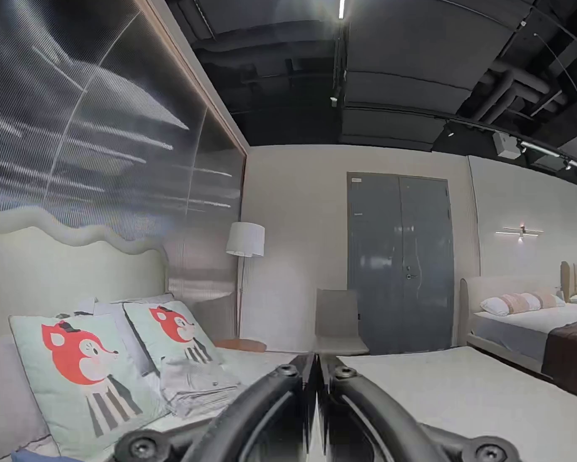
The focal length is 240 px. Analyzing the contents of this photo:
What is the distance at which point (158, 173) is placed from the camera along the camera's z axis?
149.2cm

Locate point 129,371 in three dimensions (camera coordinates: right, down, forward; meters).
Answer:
(-0.494, 0.392, 0.528)

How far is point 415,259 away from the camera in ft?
8.698

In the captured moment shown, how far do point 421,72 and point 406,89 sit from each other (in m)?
0.279

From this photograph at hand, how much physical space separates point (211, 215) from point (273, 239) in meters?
0.900

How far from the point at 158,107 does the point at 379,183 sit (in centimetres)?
259.2

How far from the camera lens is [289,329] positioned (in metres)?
2.693

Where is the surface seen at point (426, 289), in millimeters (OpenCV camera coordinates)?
(1700, 710, 2554)

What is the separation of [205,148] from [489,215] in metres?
3.670

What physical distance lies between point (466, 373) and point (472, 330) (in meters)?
2.022

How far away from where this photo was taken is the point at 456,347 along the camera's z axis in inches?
91.38

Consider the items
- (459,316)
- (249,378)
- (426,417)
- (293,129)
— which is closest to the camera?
(426,417)

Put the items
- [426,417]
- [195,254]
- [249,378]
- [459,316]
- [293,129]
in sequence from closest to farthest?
[426,417] → [249,378] → [195,254] → [459,316] → [293,129]

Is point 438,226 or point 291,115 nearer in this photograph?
point 438,226

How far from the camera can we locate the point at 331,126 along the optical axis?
3175 mm

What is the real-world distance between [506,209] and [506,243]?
0.530 metres

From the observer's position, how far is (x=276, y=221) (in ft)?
9.846

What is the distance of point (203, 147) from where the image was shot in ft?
6.978

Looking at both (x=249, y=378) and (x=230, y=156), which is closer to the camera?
(x=249, y=378)

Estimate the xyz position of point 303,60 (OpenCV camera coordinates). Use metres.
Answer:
(0.115, -2.308, 2.722)

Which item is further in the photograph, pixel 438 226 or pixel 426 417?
pixel 438 226

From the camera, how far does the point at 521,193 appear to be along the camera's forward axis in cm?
250.0

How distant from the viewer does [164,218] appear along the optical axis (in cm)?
156.9
